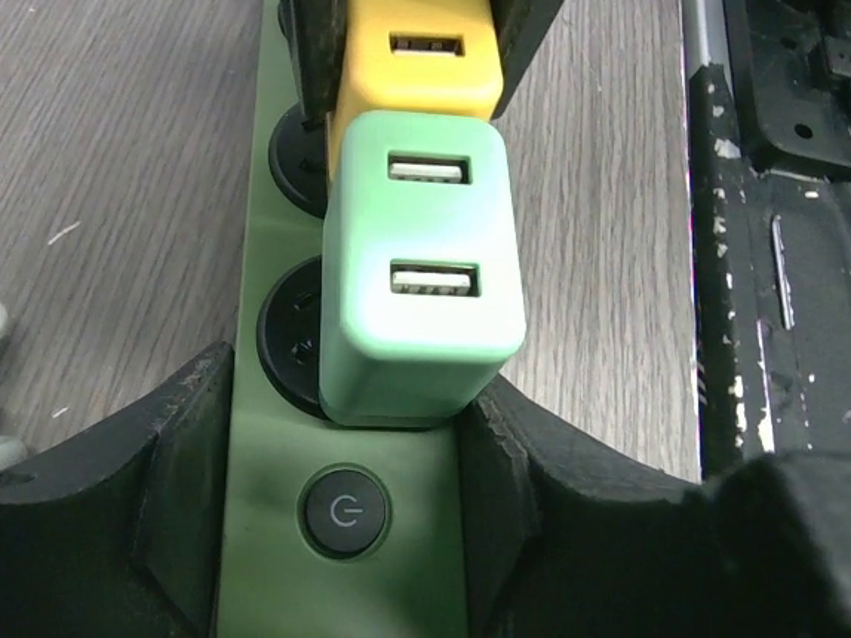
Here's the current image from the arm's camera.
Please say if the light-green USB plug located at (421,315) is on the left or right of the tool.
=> right
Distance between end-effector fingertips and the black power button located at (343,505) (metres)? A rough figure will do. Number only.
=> 0.04
